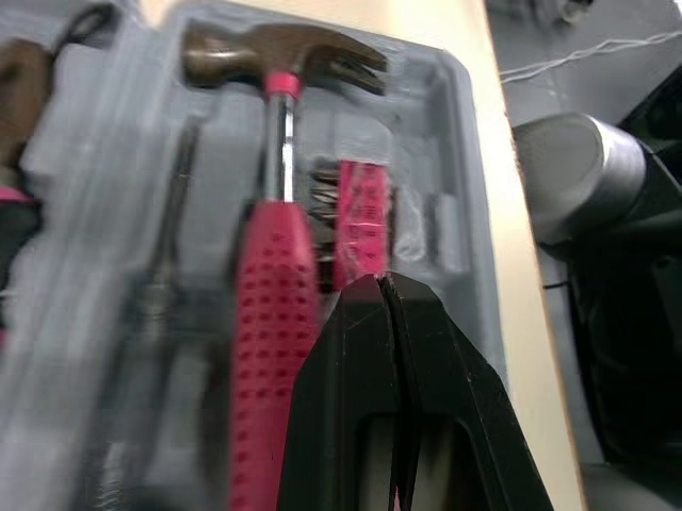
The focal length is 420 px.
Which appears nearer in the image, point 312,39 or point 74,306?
point 74,306

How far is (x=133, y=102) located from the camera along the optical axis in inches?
5.39

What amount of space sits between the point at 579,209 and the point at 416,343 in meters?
0.25

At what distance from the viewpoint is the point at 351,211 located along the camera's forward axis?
138mm

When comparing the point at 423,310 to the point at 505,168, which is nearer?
the point at 423,310

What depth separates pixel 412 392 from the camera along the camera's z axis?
0.197 ft

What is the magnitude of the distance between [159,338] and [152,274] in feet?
0.06

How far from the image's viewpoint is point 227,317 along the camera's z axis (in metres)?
0.12

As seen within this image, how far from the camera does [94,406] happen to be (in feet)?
0.33

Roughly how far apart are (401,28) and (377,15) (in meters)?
0.01

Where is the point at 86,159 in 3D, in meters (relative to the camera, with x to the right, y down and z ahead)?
(-0.078, -0.029, 0.125)

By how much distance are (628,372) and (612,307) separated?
3.7 cm

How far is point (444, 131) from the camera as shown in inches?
6.64

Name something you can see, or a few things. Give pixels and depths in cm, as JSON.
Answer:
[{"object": "pink bit holder", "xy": [362, 218], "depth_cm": 13.8}]

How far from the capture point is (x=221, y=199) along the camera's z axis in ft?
0.43

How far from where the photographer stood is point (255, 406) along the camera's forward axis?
105 millimetres

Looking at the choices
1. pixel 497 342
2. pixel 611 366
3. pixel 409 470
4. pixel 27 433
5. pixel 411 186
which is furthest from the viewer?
pixel 611 366

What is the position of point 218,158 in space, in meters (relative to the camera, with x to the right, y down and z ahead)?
(-0.041, -0.031, 0.137)
